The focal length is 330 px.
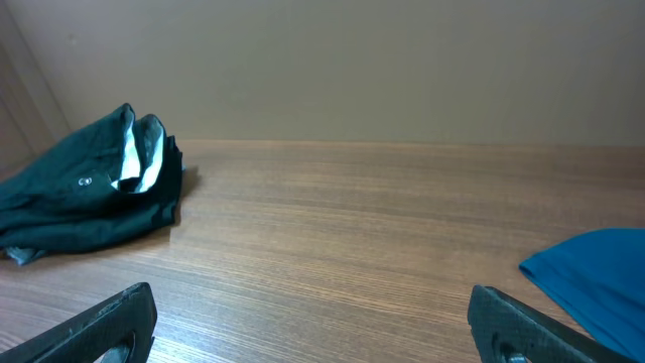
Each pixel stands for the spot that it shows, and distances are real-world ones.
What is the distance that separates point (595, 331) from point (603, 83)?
1.294 feet

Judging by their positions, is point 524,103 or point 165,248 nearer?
point 165,248

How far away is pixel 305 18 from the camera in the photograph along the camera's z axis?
56.5 centimetres

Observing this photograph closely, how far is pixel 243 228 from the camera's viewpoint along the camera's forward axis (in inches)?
17.39

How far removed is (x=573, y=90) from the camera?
1.614 feet

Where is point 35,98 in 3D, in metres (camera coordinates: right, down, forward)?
(-0.733, -0.212, 0.837)

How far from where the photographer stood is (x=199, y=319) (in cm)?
31.9

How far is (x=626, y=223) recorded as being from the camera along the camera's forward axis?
361 millimetres

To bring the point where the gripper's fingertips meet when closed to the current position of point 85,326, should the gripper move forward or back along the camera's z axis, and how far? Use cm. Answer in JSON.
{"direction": "back", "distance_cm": 2.8}

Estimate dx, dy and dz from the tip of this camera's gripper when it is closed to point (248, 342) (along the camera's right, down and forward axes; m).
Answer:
(-0.063, 0.110, 0.196)

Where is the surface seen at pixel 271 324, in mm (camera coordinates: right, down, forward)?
(-45, 134, 304)

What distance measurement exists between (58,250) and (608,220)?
678 mm

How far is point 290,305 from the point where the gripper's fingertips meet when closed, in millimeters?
245

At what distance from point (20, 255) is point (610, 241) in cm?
68.3

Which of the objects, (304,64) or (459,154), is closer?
(459,154)

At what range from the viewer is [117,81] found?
775mm

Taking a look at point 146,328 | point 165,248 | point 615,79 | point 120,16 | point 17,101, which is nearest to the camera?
point 146,328

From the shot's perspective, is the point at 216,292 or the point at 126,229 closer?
the point at 216,292

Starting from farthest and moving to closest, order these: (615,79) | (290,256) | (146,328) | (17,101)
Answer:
(17,101) → (615,79) → (290,256) → (146,328)

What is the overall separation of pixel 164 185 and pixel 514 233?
490 millimetres

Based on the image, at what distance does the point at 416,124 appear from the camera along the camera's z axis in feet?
1.96

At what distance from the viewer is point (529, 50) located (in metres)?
0.48

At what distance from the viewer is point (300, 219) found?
17.48 inches

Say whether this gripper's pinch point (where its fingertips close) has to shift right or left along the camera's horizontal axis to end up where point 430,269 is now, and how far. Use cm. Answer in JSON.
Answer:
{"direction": "right", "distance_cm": 11.6}

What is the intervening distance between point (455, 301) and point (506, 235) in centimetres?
12.0

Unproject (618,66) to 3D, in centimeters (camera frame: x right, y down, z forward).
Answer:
(42.4, -16.2, 46.0)

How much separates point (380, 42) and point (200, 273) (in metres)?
0.45
